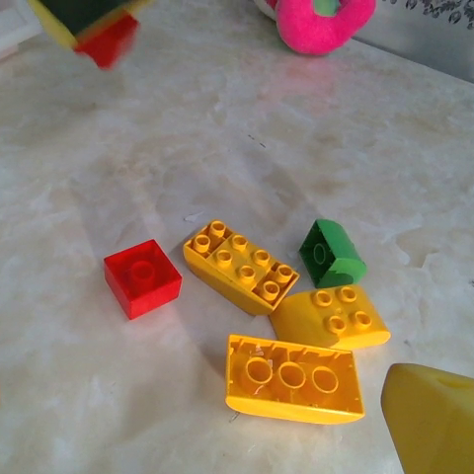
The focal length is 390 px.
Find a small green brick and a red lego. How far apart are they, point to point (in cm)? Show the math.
Small green brick: at (334, 264), depth: about 22.6 cm
Red lego: at (143, 278), depth: about 20.6 cm
Offset in the image plane: about 10.9 cm
Depth offset = 22.6 - 20.6 = 2.0 cm
Total distance = sqrt(offset in the image plane^2 + depth offset^2) = sqrt(10.9^2 + 2.0^2) = 11.1 cm
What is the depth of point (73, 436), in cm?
17.3
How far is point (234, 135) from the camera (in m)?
0.343
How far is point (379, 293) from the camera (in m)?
0.248
